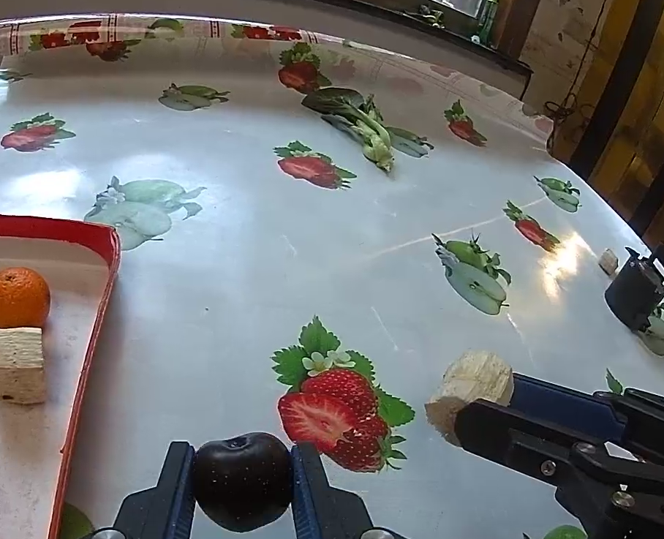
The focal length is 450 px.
distance the dark plum near 241,481 to point 305,91 (millimeters) ... 573
point 382,109 camera distance (millimeters) ... 626
depth of the dark plum near 241,481 (millimeters) ... 102
point 299,354 vs point 170,500 farther ... point 299,354
closer to viewer point 305,91 vs point 431,356 ... point 431,356
